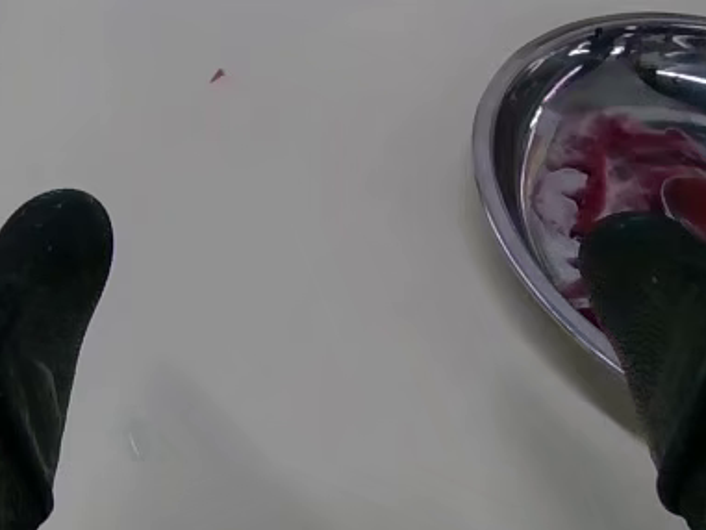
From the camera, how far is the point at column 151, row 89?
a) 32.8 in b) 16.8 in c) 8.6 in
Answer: c
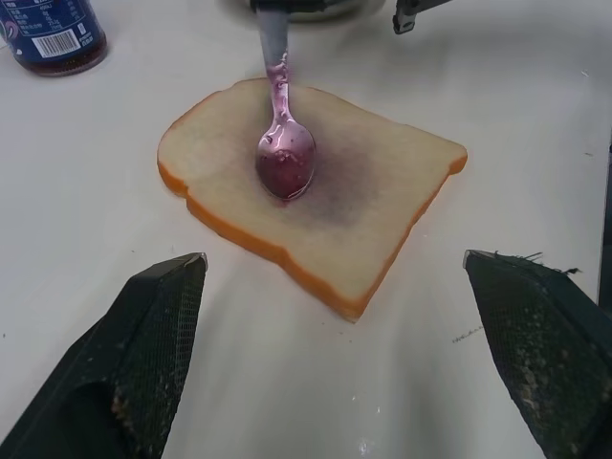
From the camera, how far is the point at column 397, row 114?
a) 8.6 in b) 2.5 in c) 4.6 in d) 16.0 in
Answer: a
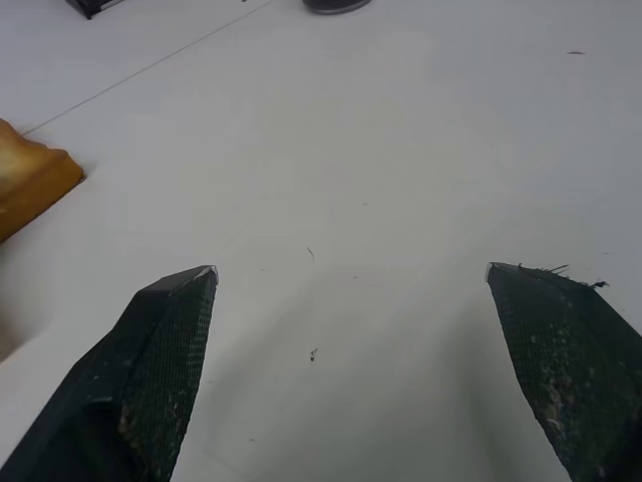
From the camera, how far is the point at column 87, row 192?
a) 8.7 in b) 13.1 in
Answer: a
